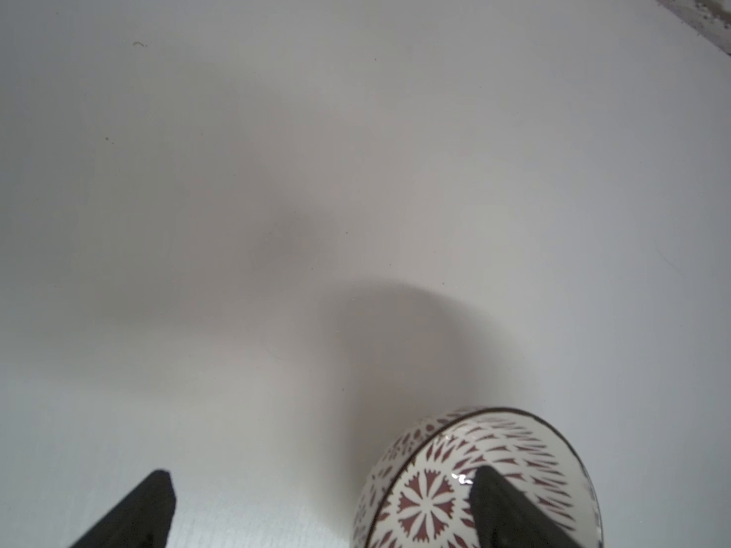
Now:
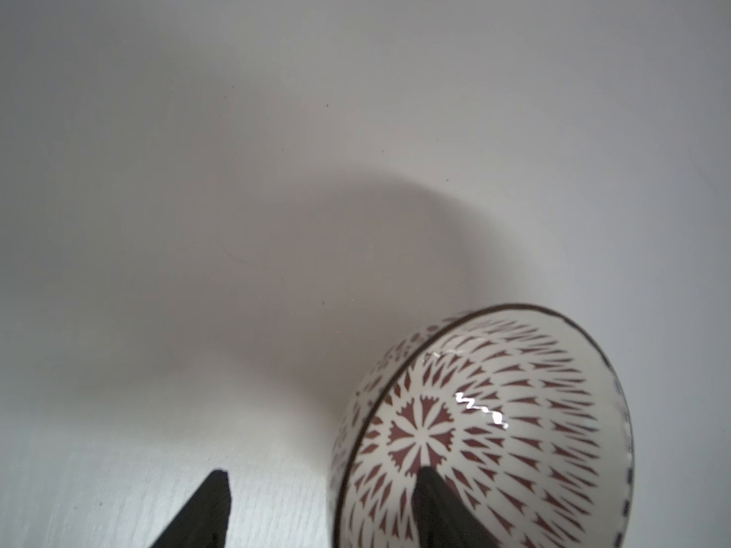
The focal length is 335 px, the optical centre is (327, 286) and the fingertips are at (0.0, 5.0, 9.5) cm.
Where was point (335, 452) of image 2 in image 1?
[356, 526]
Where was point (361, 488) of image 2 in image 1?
out of view
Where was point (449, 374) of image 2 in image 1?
[448, 451]
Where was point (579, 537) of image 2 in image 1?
out of view
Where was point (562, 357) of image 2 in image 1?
[538, 444]
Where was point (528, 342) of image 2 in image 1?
[510, 430]
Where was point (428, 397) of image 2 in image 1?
[431, 471]
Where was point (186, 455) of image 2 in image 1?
[231, 520]
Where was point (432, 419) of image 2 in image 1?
[435, 490]
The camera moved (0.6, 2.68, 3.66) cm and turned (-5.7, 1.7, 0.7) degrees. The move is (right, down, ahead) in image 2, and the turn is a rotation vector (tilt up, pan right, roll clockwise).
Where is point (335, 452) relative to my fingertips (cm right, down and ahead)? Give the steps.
In image 1: (356, 526)
Lens distortion: small, but non-square pixels can throw off triangulation
Depth by eye ≈ 12.3 cm
Right of the camera ≈ 0.3 cm
Down from the camera ≈ 5.7 cm
Offset = (right, down, depth) - fingertips = (0.3, 5.7, 12.3) - (0.0, 5.0, 9.5) = (0.3, 0.7, 2.8) cm
If I closed now, would that point be between the fingertips? no
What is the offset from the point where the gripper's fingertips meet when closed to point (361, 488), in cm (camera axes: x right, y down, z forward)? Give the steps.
In image 1: out of view, so can't triangulate
Depth by eye ≈ 13.2 cm
Right of the camera ≈ 1.3 cm
Down from the camera ≈ 7.5 cm
Offset = (right, down, depth) - fingertips = (1.3, 7.5, 13.2) - (0.0, 5.0, 9.5) = (1.3, 2.5, 3.7) cm
If I closed now, would that point be between the fingertips? no
